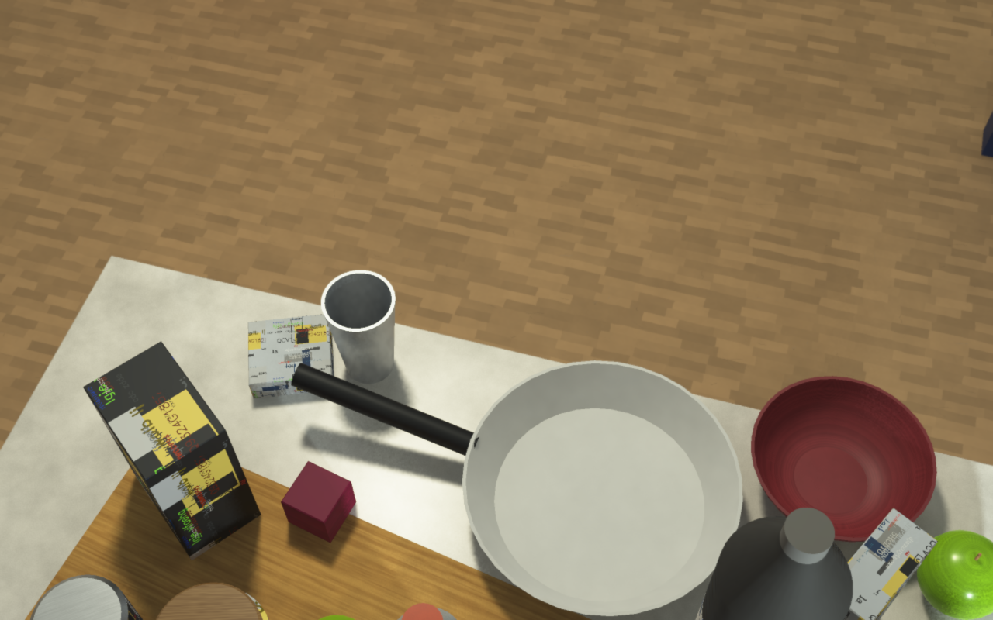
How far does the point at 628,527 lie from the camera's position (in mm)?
1058

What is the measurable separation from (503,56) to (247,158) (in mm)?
589

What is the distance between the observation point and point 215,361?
1.161 metres

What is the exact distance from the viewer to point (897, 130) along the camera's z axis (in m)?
2.457

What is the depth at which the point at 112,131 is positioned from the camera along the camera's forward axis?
2479 mm

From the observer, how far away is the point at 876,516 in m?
1.052

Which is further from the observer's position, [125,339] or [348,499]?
[125,339]

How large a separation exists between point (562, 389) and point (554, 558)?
157mm

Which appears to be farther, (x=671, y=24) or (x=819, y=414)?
(x=671, y=24)

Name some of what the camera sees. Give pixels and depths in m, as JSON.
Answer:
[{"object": "box", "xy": [175, 448], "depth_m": 0.929}]

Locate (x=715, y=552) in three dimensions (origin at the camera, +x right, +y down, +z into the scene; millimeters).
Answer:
(183, 202, 1010)

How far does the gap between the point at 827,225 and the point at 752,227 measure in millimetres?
145

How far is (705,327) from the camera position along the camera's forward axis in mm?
2200

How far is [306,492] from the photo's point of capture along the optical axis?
103.5cm

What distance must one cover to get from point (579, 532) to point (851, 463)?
0.256 metres

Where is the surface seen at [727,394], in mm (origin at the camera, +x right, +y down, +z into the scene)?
(405, 148, 2123)

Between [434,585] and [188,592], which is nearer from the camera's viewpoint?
[188,592]

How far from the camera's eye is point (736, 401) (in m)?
2.115
